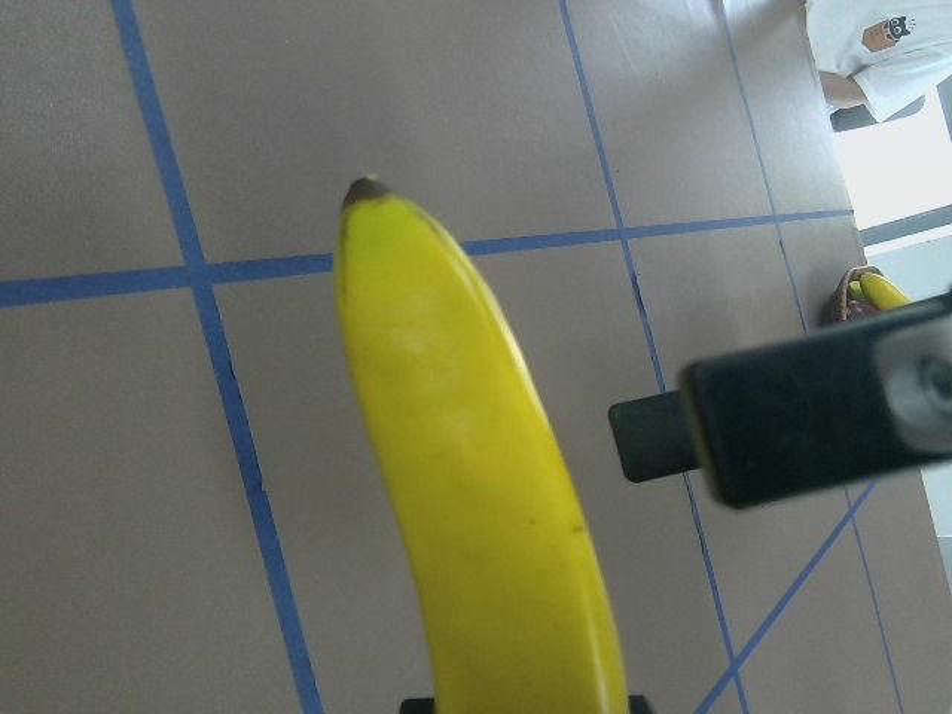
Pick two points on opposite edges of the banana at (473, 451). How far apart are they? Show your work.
Physical span ≈ 3.3 cm
Edge pixels: (384, 474), (551, 431)
Apparent span = √((551 − 384)² + (474 − 431)²) = 172 px
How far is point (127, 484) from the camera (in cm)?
26.9
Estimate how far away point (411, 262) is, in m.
0.133
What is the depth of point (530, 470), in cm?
12.4
